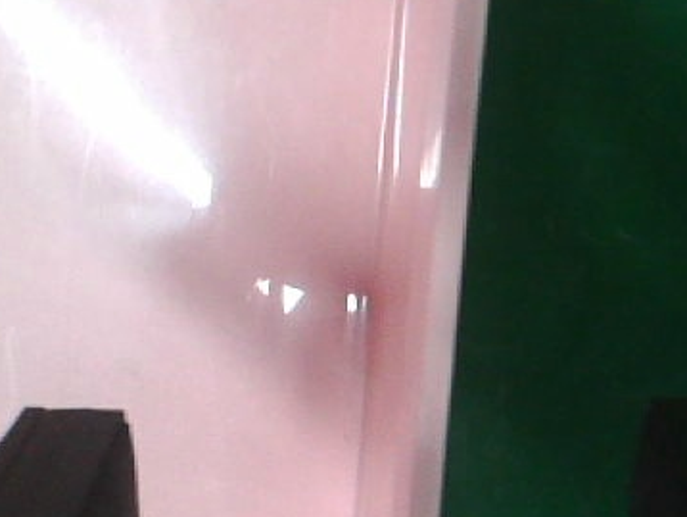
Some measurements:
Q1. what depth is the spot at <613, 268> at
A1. 22.0 centimetres

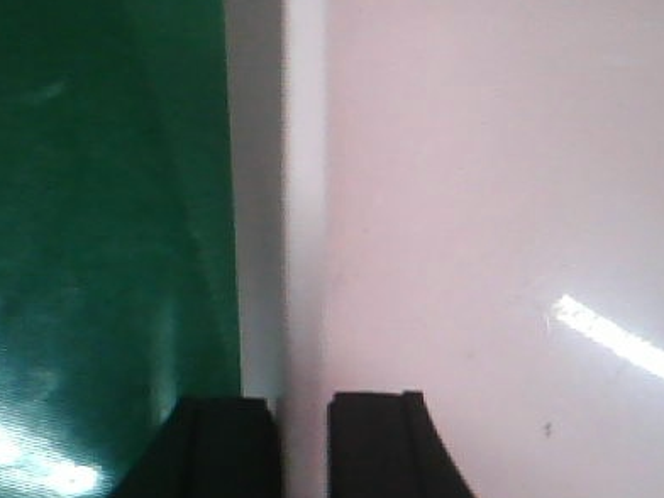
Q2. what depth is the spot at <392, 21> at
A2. 16.8 centimetres

